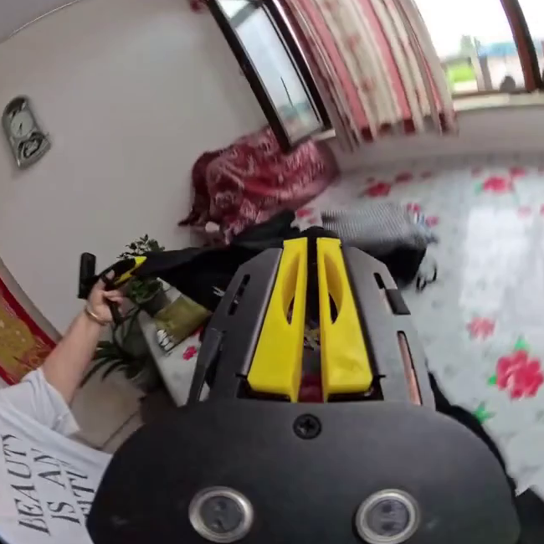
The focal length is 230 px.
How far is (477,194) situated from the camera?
987 mm

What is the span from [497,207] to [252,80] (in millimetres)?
1992

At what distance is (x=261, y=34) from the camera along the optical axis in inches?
58.88

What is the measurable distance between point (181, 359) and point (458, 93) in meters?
2.64

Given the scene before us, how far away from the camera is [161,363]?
46.98 inches

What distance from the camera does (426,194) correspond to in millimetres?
1236

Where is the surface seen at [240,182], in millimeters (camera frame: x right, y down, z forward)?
(-257, -695, 1743)

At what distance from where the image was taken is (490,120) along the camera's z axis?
3.159ft

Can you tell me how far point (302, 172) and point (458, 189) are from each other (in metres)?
1.30

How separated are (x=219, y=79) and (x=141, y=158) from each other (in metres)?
1.09

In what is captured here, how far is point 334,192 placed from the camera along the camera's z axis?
1.88 metres

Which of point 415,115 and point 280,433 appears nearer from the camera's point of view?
point 280,433

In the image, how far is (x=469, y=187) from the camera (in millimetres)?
1066

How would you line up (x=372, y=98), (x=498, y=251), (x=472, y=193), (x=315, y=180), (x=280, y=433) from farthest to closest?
(x=315, y=180) → (x=372, y=98) → (x=472, y=193) → (x=498, y=251) → (x=280, y=433)

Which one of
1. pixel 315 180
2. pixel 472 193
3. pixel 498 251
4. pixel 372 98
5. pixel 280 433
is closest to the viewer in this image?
pixel 280 433

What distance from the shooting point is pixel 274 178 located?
6.109ft

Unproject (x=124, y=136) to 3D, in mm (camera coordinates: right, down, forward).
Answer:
(-1257, -1063, 1523)

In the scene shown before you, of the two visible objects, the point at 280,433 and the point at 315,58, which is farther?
the point at 315,58

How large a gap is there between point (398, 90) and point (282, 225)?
56.28 inches

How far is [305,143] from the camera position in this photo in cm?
198.1

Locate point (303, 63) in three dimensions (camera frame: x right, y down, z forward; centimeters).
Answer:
(23.5, -185.0, 155.3)

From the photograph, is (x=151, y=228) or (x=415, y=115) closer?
(x=415, y=115)

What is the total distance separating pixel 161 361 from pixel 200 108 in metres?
2.07
